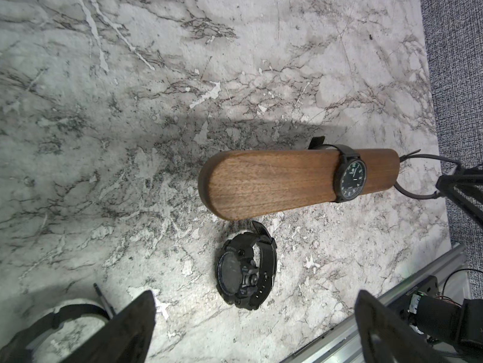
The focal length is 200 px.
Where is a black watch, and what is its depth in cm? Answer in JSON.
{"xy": [244, 280], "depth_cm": 18.1}
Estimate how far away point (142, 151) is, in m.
0.189
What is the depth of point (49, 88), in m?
0.161
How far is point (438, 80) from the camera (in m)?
0.556
